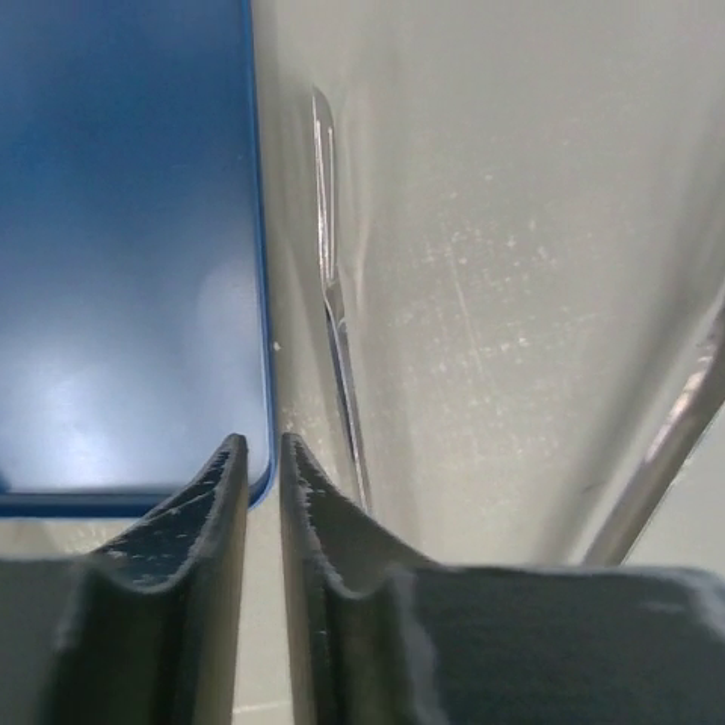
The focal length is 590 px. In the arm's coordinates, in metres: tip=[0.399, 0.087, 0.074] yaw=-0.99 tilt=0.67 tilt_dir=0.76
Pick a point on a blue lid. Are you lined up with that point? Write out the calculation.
Blue lid: at (30, 331)
Where the gripper would land if it went straight down: (286, 391)
Offset right in the picture: about -0.091 m
Offset up in the picture: about 0.018 m
Picture right, in the arm's axes = (cos(yaw), sin(yaw)) = (cos(-0.99), sin(-0.99)) = (0.549, -0.836)
Picture up, in the arm's axes = (-sin(yaw), cos(yaw)) = (0.836, 0.549)
Move = offset right * picture right + offset up * picture up = -0.091 * (0.549, -0.836) + 0.018 * (0.836, 0.549) = (-0.035, 0.086) m
Target = tip + move = (0.399, 0.087) + (-0.035, 0.086) = (0.364, 0.173) m
Distance to move = sqrt((-0.035)^2 + 0.086^2) = 0.093 m
Lined up (within 0.02 m)? 0.093 >= 0.02, so no
